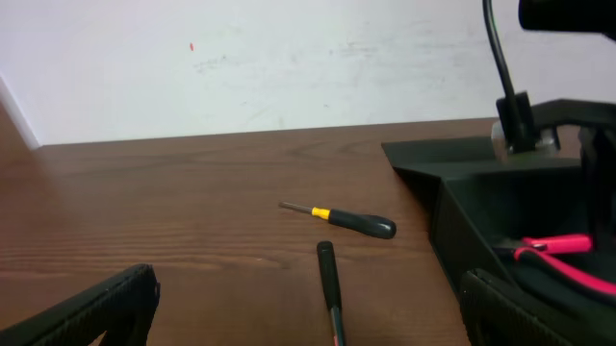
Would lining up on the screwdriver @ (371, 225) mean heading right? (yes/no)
yes

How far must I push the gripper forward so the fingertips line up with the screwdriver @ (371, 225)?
Close to 21.5cm.

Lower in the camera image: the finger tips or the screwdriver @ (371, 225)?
In the camera image, the finger tips appear lower than the screwdriver @ (371, 225).

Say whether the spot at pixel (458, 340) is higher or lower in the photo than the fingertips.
The spot at pixel (458, 340) is lower in the photo.

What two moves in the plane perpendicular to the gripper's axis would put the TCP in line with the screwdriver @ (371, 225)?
Move the gripper 6.7cm to the right and 13.1cm down.

